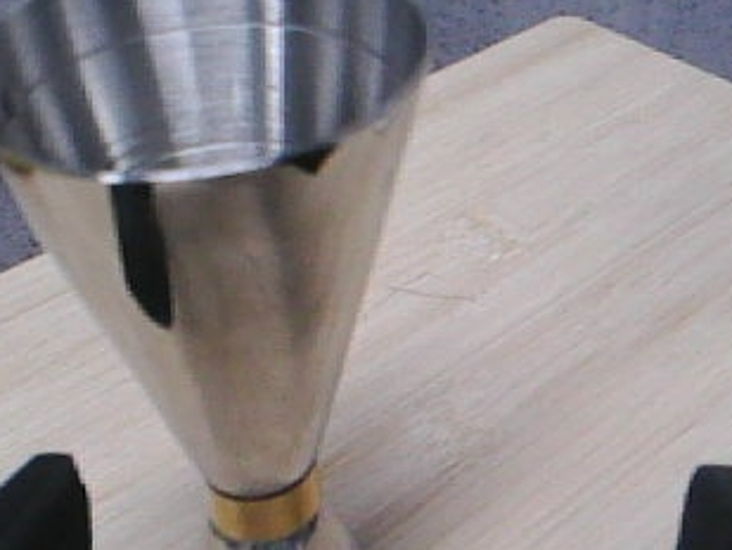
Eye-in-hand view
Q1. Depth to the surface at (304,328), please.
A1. 12.0 cm.

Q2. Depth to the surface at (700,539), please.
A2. 10.8 cm.

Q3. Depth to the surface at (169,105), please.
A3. 12.9 cm.

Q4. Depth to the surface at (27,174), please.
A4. 10.1 cm.

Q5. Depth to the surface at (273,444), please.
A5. 13.5 cm.

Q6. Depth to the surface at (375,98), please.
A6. 12.1 cm.

